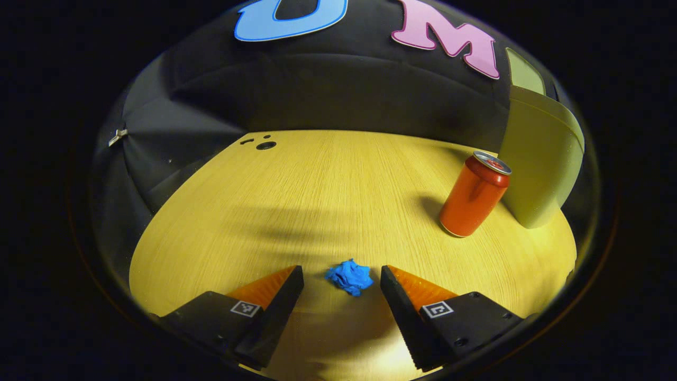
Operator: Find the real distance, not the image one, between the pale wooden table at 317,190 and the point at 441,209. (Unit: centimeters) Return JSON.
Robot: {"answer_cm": 18.4}
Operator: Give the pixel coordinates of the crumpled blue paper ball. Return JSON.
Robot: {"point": [349, 277]}
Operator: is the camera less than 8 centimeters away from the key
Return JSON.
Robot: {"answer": null}
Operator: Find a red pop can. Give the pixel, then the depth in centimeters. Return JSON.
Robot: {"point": [474, 193], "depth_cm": 14.4}
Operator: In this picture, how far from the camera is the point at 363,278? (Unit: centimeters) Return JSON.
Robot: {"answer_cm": 13.2}
